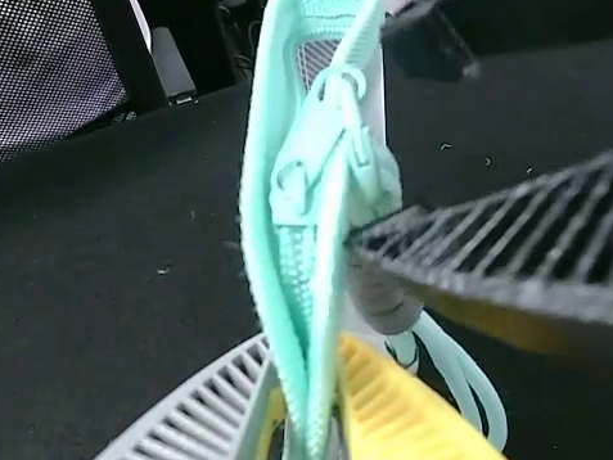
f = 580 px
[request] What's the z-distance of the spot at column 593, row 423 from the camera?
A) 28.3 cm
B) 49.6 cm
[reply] A)
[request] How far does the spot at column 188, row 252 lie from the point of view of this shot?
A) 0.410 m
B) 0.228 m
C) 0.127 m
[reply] A)
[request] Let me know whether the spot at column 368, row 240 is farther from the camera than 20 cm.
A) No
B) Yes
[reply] A)
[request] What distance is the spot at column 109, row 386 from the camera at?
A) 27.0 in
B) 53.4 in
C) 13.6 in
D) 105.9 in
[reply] C)
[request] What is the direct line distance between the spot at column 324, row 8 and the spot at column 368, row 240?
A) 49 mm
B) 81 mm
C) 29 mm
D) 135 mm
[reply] B)
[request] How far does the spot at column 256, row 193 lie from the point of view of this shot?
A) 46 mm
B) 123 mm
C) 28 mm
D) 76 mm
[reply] B)
